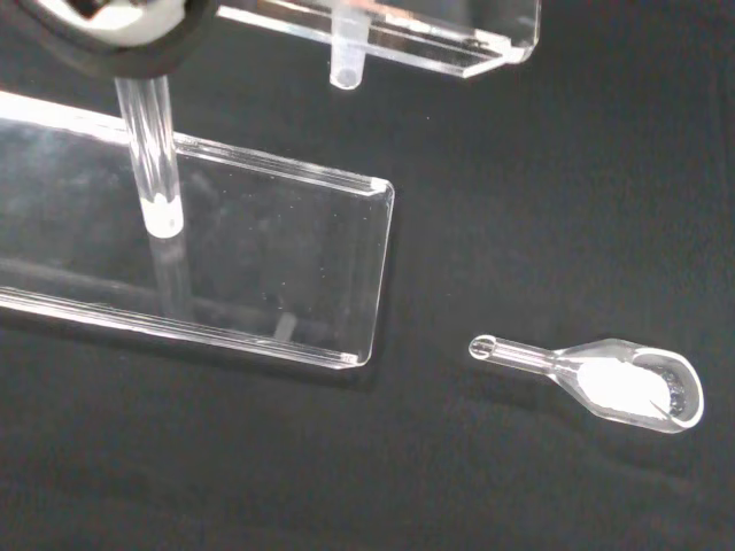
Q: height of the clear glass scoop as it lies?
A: I'd say 0.020 metres.
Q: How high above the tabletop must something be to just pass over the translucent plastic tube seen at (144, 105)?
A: Its top is 0.100 metres up.
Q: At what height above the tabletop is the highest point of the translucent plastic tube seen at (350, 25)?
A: It reaches 0.180 metres.
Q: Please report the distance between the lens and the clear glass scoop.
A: Its depth is about 0.314 metres.
